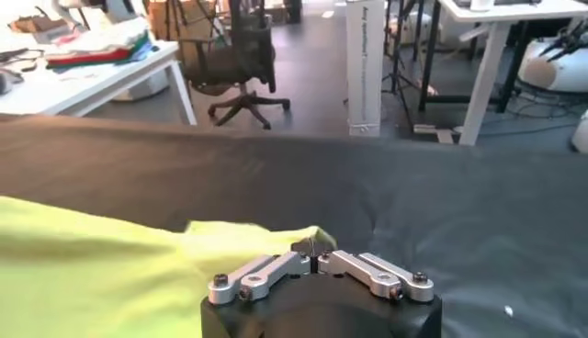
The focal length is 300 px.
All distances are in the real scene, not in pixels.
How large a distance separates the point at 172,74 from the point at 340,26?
11.997ft

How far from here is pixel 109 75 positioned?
2.861 ft

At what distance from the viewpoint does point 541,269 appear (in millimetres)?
273

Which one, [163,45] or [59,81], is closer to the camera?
[59,81]

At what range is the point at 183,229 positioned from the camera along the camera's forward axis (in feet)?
1.169

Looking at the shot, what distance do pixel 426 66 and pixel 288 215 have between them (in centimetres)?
191.0

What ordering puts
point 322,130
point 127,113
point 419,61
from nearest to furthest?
point 322,130
point 127,113
point 419,61

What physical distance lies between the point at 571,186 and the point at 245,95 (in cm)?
200.5

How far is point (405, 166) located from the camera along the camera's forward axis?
402 millimetres

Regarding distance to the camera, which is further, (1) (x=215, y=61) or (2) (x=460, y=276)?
(1) (x=215, y=61)

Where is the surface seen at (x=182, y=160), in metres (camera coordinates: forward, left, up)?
(0.470, 0.176, 0.022)

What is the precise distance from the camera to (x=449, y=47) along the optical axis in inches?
116.54

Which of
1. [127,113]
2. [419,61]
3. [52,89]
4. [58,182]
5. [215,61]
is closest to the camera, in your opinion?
[58,182]

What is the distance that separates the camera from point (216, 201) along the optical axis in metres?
0.388

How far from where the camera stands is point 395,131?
6.186 ft

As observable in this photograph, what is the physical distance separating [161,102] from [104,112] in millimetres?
477

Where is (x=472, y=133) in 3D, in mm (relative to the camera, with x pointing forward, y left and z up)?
(1275, -749, 173)

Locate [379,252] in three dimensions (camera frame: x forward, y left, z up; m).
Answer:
(0.305, -0.085, -0.078)

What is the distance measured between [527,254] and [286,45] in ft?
12.606

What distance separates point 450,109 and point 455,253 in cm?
200.3

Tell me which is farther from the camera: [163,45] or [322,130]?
[322,130]

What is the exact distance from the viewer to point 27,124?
25.17 inches

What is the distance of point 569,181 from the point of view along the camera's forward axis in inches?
13.90
